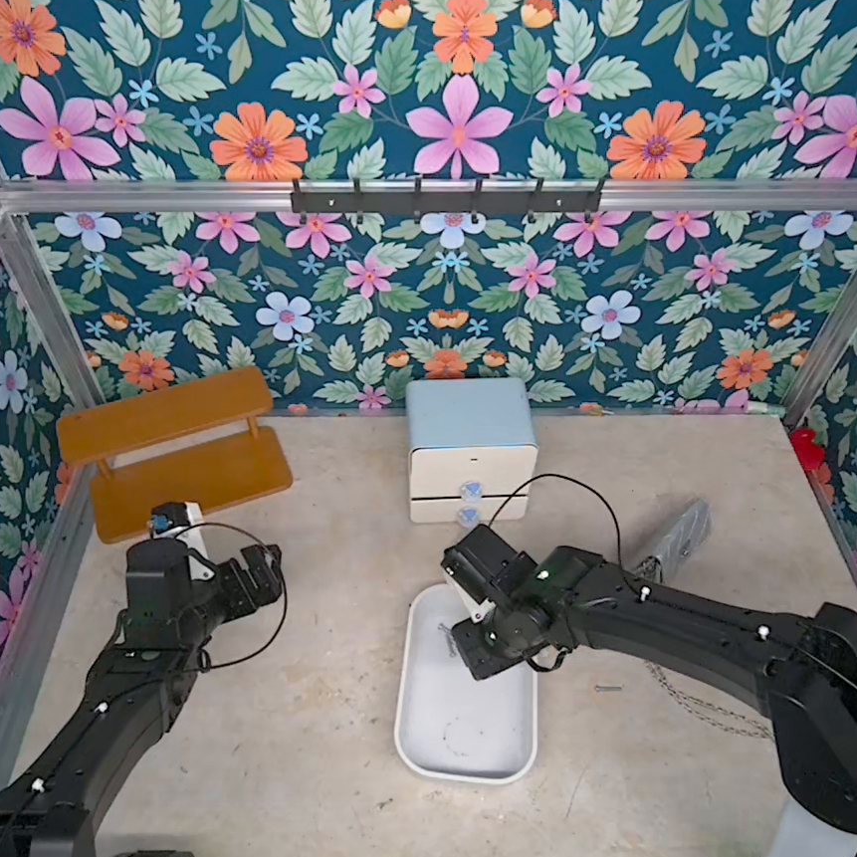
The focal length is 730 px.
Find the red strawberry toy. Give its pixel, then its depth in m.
(810, 454), 1.195 m
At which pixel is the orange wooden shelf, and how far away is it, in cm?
(254, 464), 116.1 cm
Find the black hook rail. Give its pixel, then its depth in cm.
(357, 200), 93.3 cm
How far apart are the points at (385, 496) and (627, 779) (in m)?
0.508
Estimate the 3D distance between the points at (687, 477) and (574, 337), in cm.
28.2
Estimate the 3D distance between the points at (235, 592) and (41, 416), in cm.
53.9
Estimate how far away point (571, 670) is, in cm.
93.1
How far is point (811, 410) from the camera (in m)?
1.218
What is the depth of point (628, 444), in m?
1.186
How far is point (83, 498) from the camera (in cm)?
114.1
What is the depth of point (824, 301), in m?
1.095
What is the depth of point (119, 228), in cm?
100.3
